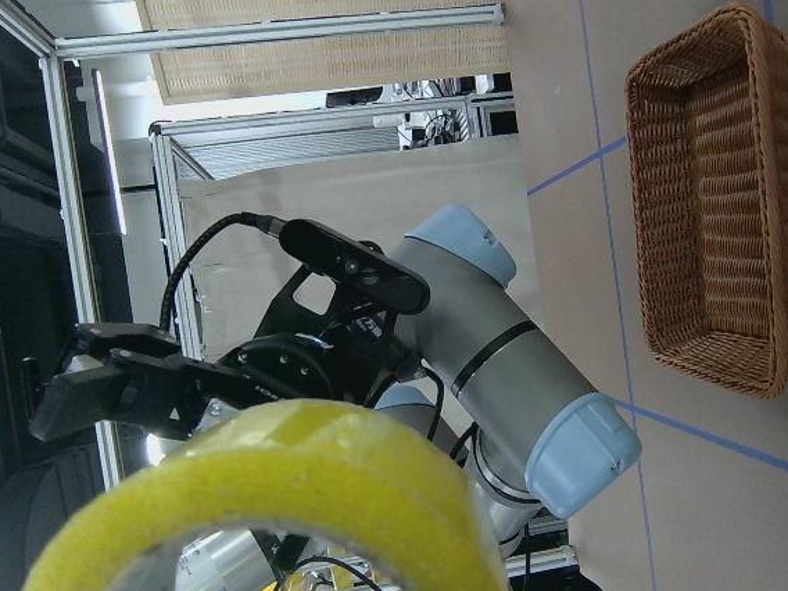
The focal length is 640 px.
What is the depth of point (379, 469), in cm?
12.6
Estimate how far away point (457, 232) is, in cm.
44.9
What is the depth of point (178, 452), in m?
0.13
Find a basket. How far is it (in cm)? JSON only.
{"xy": [719, 126], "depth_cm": 67.7}
